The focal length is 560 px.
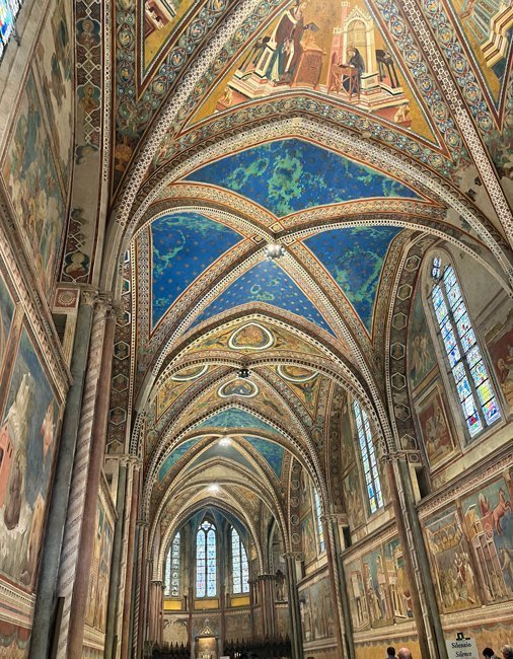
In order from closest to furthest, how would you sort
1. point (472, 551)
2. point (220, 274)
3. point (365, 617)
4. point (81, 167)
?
point (81, 167) → point (472, 551) → point (220, 274) → point (365, 617)

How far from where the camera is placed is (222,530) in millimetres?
33406

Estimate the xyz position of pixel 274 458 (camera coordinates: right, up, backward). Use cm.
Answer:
(79, -577, -2494)

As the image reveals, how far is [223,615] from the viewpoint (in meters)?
30.9

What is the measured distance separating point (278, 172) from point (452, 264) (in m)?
4.62

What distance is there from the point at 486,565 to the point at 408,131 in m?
8.32

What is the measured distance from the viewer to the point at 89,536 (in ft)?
20.8

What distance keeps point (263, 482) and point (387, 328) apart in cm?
1349

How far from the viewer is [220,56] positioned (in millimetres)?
8906

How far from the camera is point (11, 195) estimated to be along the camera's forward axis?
16.7 feet

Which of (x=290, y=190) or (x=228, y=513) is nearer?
(x=290, y=190)

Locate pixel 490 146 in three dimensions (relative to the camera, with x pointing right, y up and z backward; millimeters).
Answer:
(3973, 3111, -9492)

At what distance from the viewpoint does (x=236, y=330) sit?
1659 centimetres

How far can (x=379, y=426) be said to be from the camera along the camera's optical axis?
14789 mm

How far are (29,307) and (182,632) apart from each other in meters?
30.3

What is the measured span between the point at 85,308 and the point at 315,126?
5.78m

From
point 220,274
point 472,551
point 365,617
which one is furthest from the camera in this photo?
point 365,617

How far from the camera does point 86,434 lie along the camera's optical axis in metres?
6.66

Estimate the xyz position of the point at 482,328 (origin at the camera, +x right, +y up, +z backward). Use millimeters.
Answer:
(4659, 10, -11531)

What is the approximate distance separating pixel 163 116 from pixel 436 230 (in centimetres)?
593

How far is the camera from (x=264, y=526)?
30375 millimetres

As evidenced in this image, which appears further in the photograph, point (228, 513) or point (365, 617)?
point (228, 513)

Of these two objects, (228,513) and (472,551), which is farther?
(228,513)
